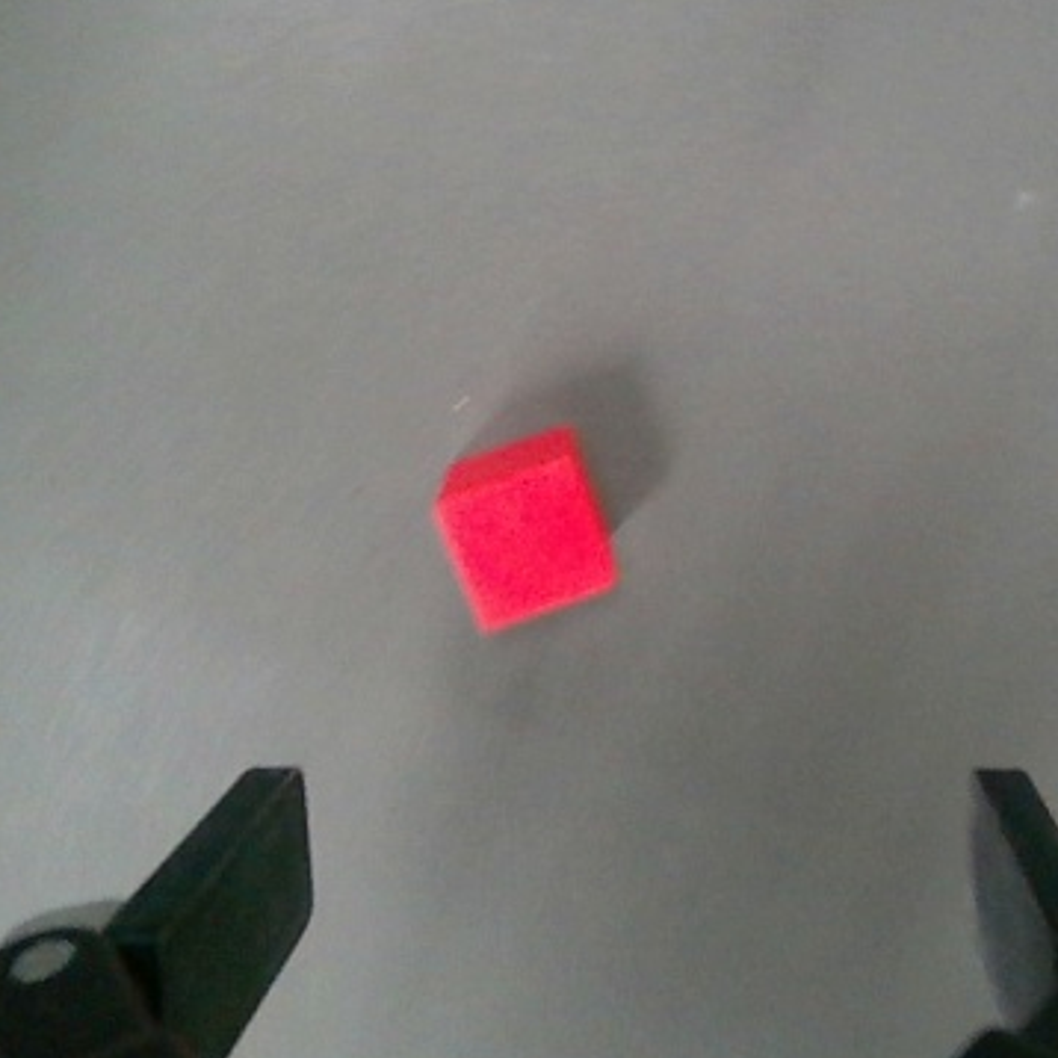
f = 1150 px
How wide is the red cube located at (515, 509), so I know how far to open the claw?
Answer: roughly 3.7 centimeters
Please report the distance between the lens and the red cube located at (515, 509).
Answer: That's 27.0 centimeters.
